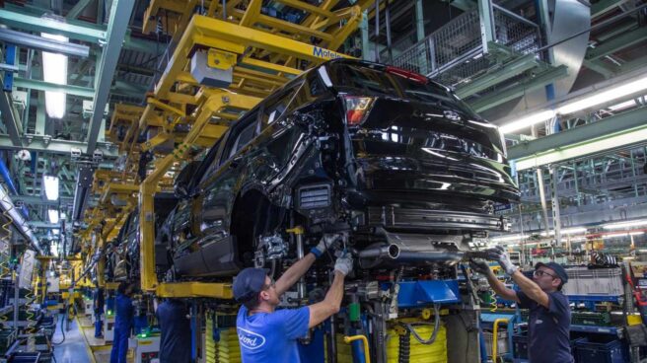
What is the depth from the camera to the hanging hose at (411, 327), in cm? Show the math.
Edge pixels: (406, 328), (439, 305)
Physical size across the view ~ 24.1 cm
Size in pixels = sqrt((439 - 406)**2 + (328 - 305)**2) = 40 px
Focal length ~ 460 px
Distance from the camera = focal length * physical size / size in pixels = 460 * 24.1 / 40 = 277.1 cm
